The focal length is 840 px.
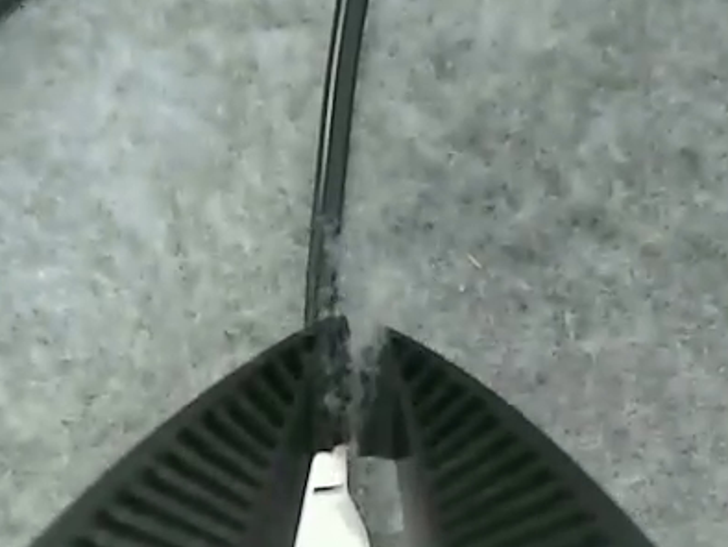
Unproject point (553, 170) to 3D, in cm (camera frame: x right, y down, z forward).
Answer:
(3.3, -1.8, 14.4)

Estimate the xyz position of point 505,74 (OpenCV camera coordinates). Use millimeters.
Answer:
(24, -34, 140)

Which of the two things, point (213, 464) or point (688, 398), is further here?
point (688, 398)

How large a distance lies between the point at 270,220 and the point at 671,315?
0.242 feet

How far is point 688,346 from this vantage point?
0.152 metres

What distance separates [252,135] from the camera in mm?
144

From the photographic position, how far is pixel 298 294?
15.1 centimetres

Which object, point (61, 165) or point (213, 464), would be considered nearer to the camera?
point (213, 464)

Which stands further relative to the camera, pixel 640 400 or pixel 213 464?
pixel 640 400

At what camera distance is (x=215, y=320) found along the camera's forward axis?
15.3 cm

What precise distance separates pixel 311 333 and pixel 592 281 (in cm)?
5.4

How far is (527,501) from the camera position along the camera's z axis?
0.312ft

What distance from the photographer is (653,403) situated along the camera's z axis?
0.154 metres

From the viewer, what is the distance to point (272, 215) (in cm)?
14.8

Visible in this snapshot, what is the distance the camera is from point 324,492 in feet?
0.489

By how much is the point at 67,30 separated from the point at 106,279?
0.143 feet

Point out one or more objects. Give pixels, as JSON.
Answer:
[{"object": "black cable", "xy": [351, 84]}]

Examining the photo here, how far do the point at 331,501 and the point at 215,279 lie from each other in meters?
0.044
